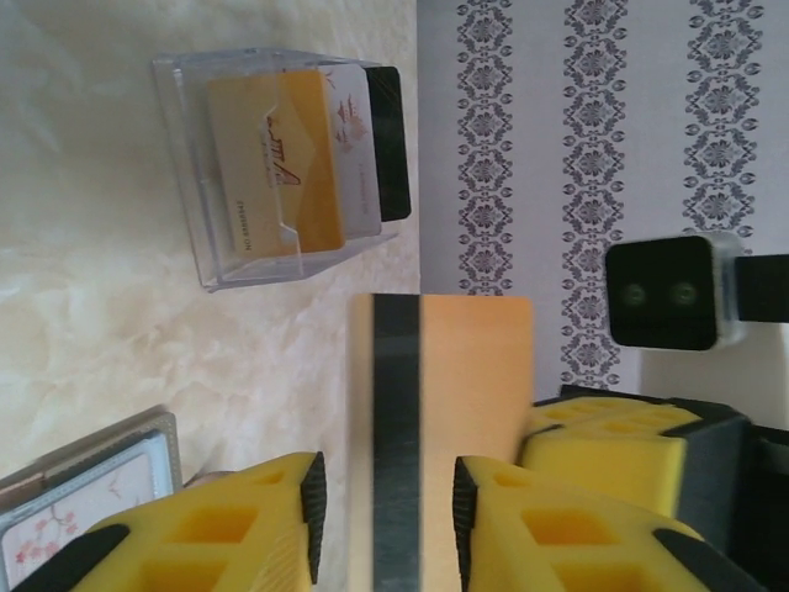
1. Actual length of the tan credit card at (269, 117), please. Round it.
0.08 metres.
2. the tan credit card at (269, 117) how wide
Round it.
0.05 metres.
3. What's the range from the camera to the tan credit card at (269, 117)? Round it.
0.23 metres.
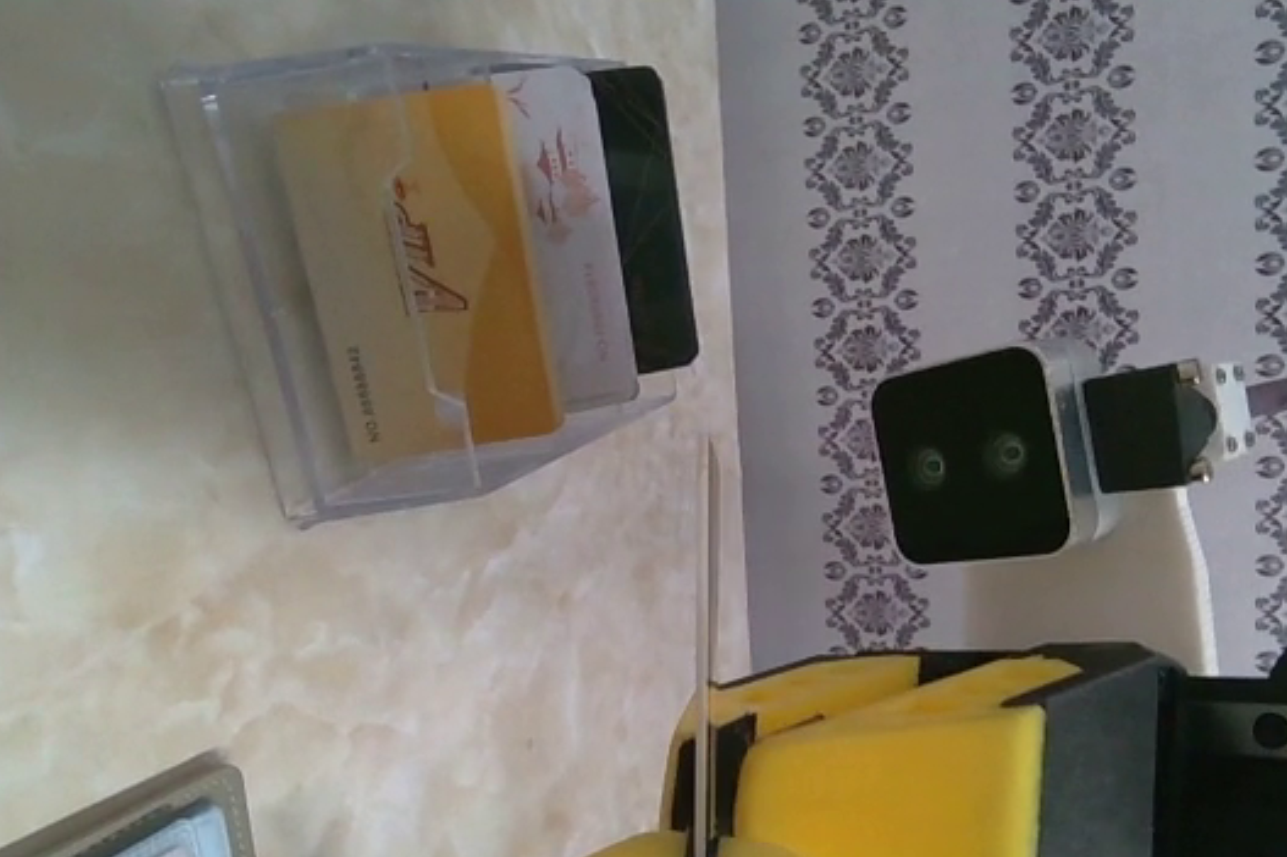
4. What's the range from the camera to the tan credit card at (401, 186)? Round it.
0.23 metres.
